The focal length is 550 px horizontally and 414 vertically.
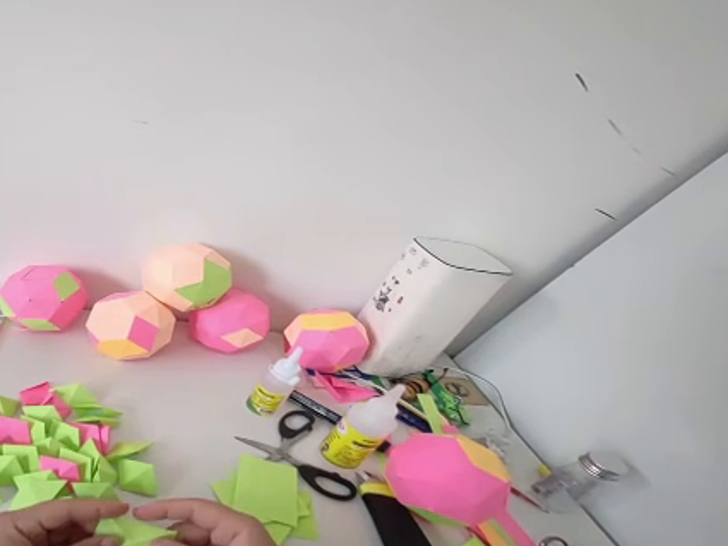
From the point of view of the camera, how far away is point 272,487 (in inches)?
18.24

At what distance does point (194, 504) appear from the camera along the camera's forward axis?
13.78 inches

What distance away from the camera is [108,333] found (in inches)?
19.32

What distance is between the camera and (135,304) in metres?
0.502

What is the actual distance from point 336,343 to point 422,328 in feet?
0.313

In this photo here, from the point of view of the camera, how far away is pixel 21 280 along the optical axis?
481 millimetres

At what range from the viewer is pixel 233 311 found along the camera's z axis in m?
0.578

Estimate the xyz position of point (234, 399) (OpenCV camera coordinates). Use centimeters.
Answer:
(-12.7, 17.3, 55.1)

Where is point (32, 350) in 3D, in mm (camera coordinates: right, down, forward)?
(-329, 107, 488)

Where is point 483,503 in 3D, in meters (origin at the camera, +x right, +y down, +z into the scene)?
(0.085, 0.237, 0.477)

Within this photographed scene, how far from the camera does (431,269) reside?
0.619 metres

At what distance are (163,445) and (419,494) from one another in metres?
0.212

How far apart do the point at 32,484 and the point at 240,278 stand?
36.3 cm

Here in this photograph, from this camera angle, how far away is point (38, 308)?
48.1 cm

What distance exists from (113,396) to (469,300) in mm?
393

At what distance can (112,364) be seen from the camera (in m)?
0.525
